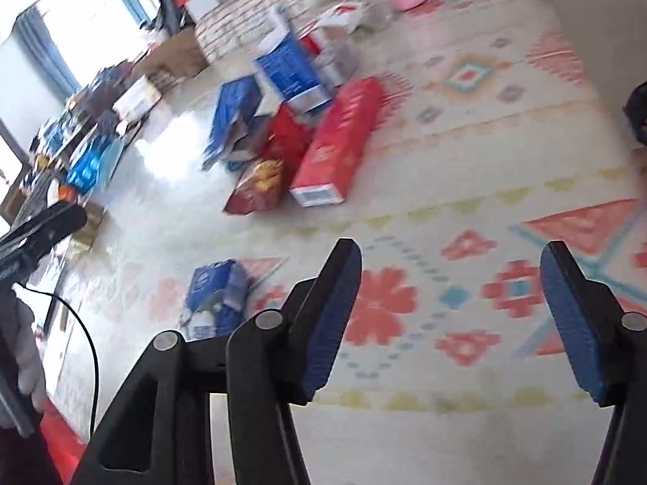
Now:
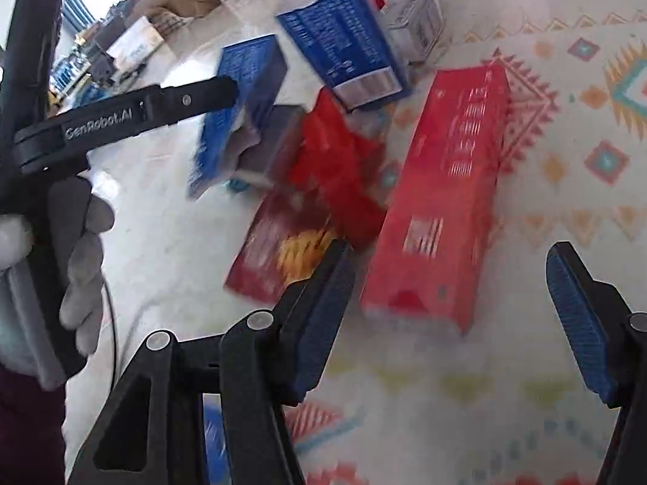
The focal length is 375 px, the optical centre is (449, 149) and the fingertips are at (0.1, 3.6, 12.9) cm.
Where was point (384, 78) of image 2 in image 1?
[318, 93]
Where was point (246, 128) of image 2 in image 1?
[239, 123]
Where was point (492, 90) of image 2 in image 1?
[368, 88]
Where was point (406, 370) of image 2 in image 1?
[313, 226]
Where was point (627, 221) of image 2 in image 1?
[434, 140]
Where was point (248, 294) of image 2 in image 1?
[237, 211]
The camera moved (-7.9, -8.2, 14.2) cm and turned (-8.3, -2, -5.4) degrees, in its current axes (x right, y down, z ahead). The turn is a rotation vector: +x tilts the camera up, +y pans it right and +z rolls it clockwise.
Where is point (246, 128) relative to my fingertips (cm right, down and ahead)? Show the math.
Match in image 1: (239, 123)
Lens distortion: too large to triangulate
Depth ≈ 19.7 cm
Right of the camera ≈ -11.9 cm
Down from the camera ≈ -1.3 cm
From the fingertips = (right, down, depth) - fingertips = (-11.9, -1.3, 19.7) - (0.1, 3.6, 12.9) = (-12.0, -4.9, 6.8) cm
Would the fingertips close on that exact spot? no
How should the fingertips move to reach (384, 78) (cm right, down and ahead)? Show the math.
Match in image 1: (318, 93)
Lens distortion: too large to triangulate
Depth ≈ 22.5 cm
Right of the camera = (x - centre x) · depth / focal length = (384 - 449) · 22.5 / 375 = -3.9 cm
Down from the camera = (y - centre y) · depth / focal length = (78 - 149) · 22.5 / 375 = -4.3 cm
From the fingertips = (right, down, depth) - fingertips = (-3.9, -4.3, 22.5) - (0.1, 3.6, 12.9) = (-4.0, -7.9, 9.6) cm
Would the fingertips close on that exact spot? no
